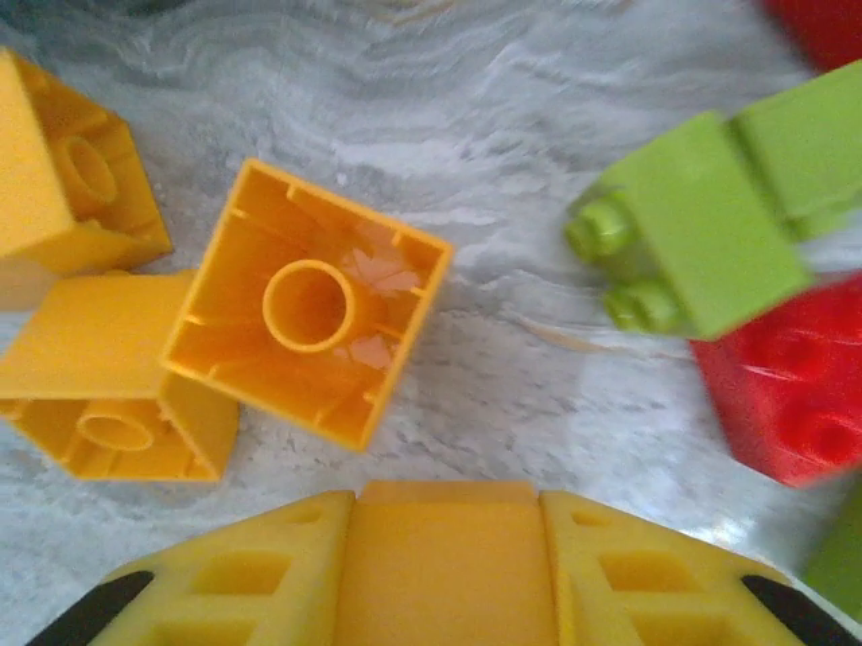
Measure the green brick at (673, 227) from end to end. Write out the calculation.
Physical span ≈ 3.1 cm
Edges: (632, 154), (730, 329)
Apparent span = sqrt((730 - 632)^2 + (329 - 154)^2) = 201 px
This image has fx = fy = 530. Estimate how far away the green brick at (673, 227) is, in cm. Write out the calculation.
Depth = focal length * physical span / apparent span = 530 * 3.1 / 201 = 8.2 cm
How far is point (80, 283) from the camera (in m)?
0.102
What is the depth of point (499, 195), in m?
0.114
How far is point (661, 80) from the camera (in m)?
0.113
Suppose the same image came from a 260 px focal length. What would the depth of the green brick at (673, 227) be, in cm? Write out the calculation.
Depth = focal length * physical span / apparent span = 260 * 3.1 / 201 = 4.0 cm
